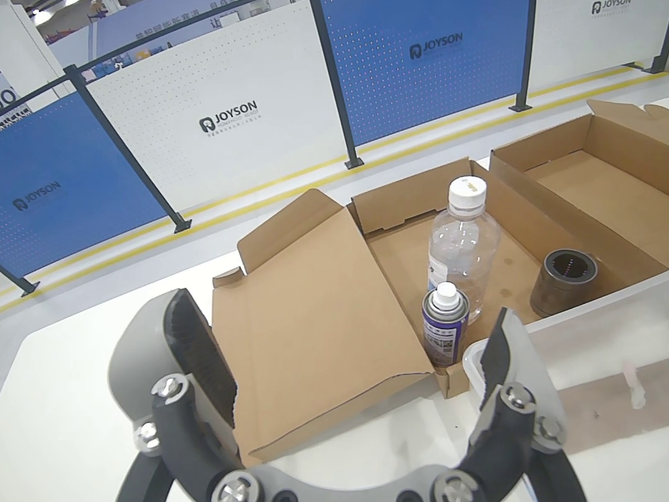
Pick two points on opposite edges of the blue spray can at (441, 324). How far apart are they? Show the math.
Real span ≈ 4.2 cm
Edges: (423, 326), (467, 323)
Apparent span = sqrt((467 - 423)^2 + (326 - 323)^2) = 44 px
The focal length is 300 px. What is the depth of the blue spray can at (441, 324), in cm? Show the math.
Depth = focal length * real span / apparent span = 300 * 4.2 / 44 = 28.6 cm
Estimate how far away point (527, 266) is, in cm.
40.4
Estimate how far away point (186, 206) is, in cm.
236.8
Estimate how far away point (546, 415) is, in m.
0.083
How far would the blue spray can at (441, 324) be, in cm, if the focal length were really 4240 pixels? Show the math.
Depth = focal length * real span / apparent span = 4240 * 4.2 / 44 = 404.7 cm
